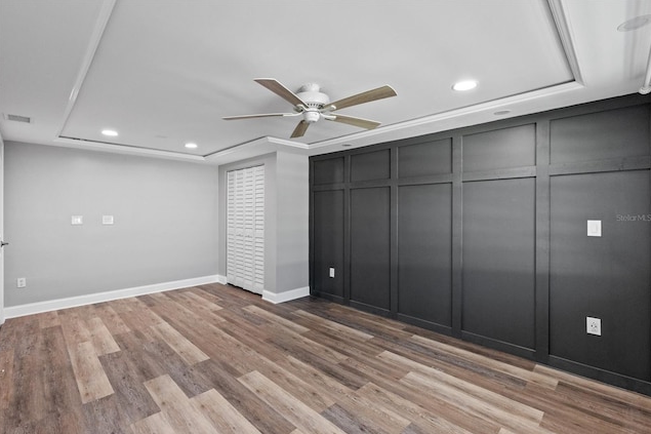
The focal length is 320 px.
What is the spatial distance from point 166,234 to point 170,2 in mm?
4694

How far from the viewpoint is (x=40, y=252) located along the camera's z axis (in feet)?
14.3

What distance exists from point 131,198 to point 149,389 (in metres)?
3.60

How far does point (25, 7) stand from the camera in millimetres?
1469

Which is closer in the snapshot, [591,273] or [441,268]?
[591,273]

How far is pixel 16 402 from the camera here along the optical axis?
2298mm

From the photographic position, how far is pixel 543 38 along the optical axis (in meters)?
1.81

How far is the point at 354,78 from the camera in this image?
7.68 feet

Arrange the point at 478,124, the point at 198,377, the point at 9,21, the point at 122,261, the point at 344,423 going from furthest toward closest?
1. the point at 122,261
2. the point at 478,124
3. the point at 198,377
4. the point at 344,423
5. the point at 9,21

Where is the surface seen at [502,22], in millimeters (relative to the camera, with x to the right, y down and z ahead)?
(943, -1037, 1686)

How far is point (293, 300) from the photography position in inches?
196

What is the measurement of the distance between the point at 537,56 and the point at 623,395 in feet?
8.54

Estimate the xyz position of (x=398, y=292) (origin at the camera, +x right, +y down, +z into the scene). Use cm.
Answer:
(94, 98, 408)

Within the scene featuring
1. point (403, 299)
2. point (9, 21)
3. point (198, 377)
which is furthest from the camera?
point (403, 299)

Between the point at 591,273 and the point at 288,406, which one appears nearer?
the point at 288,406

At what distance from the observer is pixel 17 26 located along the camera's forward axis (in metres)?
1.62

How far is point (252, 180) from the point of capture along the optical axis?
535cm

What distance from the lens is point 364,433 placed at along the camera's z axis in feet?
6.58

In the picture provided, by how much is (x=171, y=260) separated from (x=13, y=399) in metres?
3.33

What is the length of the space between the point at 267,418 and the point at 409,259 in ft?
8.14

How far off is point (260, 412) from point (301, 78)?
2.41 metres

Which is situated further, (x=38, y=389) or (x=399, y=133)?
(x=399, y=133)

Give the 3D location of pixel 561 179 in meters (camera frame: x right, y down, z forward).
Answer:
(2.13, -0.34, 2.86)
